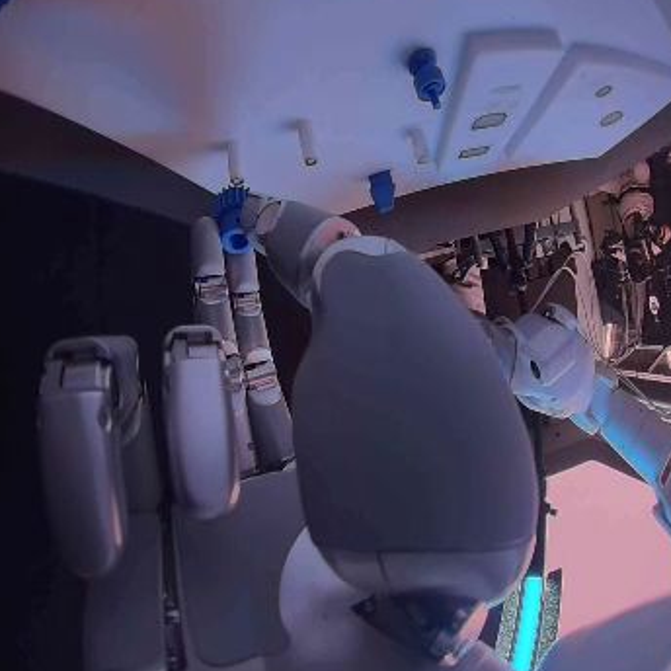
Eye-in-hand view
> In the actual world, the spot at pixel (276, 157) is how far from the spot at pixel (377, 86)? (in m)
Looks like 0.070 meters.
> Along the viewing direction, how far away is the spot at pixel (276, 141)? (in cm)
Close to 13.0 centimeters.
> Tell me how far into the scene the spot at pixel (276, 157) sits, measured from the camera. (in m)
About 0.144 meters.
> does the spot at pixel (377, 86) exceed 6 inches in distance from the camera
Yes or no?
No.
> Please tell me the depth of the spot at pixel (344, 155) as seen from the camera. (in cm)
I'd say 16.1 centimeters.
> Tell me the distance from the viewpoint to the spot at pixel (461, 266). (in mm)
Somewhere near 1376 millimeters.
